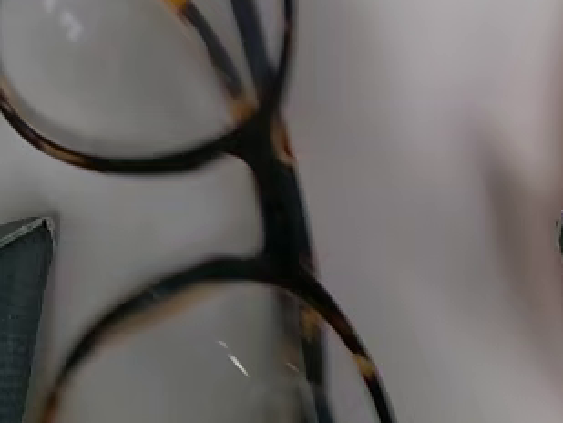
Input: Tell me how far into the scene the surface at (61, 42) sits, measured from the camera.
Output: 11.0 centimetres, roughly.
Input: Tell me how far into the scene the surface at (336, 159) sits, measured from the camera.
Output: 12.4 centimetres, roughly.
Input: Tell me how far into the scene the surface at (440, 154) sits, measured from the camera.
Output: 13.3 centimetres, roughly.
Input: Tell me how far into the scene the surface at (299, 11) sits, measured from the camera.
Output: 12.8 centimetres, roughly.
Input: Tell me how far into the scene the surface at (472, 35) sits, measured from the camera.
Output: 14.4 centimetres, roughly.
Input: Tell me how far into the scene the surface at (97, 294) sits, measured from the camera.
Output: 10.4 centimetres, roughly.
